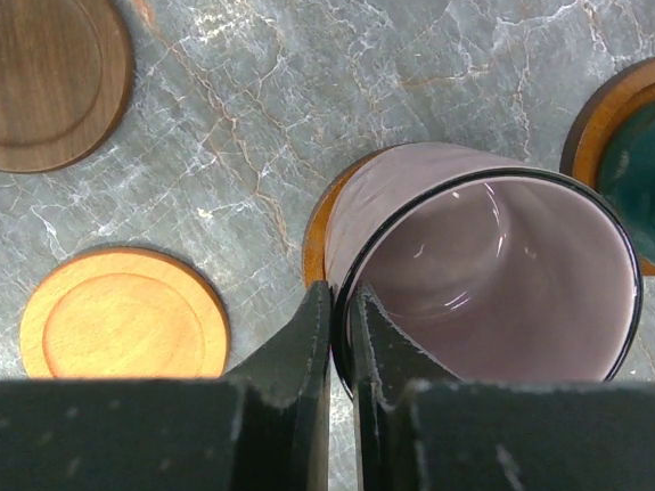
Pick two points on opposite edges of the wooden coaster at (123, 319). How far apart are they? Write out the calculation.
True size ≈ 8.4 cm
Edges: (24, 313), (223, 313)
Size in the image = 223 - 24 = 199 px
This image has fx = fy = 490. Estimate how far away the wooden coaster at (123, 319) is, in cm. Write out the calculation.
Distance = focal length × true size / size in the image = 490 × 8.4 / 199 = 20.7 cm
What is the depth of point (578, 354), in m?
0.150
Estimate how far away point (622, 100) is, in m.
0.227
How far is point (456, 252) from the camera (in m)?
0.198
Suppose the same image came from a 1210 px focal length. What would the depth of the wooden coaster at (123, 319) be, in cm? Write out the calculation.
Distance = focal length × true size / size in the image = 1210 × 8.4 / 199 = 51.1 cm
